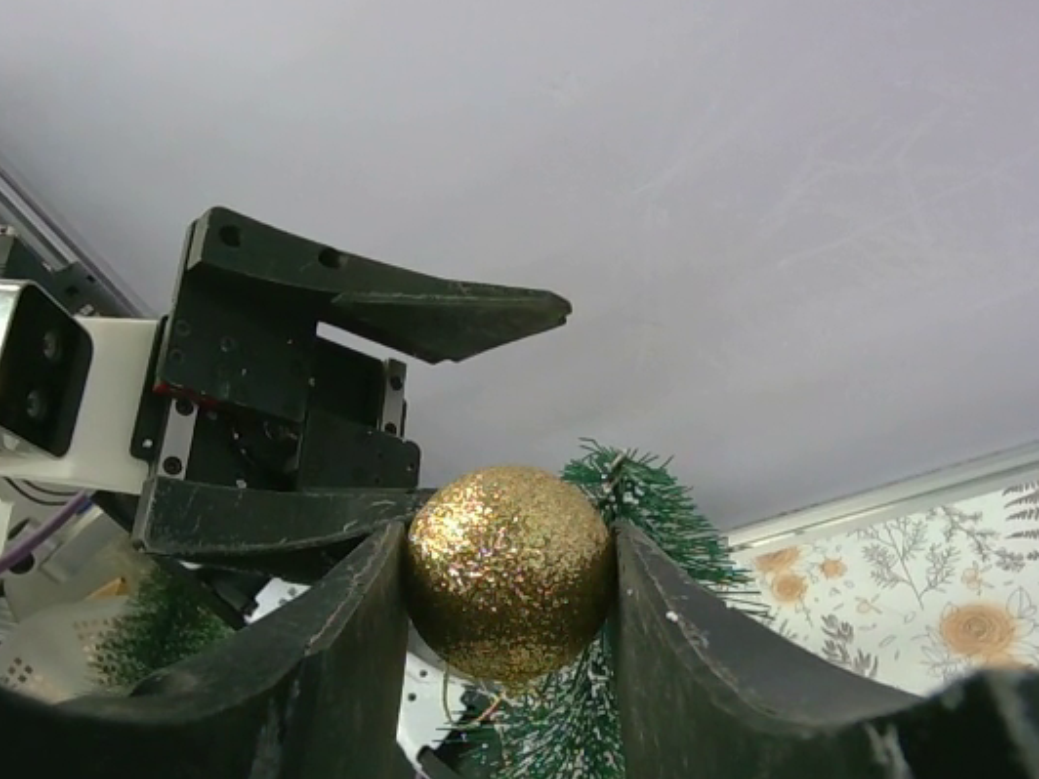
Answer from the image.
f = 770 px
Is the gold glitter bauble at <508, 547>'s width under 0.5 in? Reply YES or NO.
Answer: NO.
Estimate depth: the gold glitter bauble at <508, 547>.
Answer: The gold glitter bauble at <508, 547> sits about 4.8 in away.
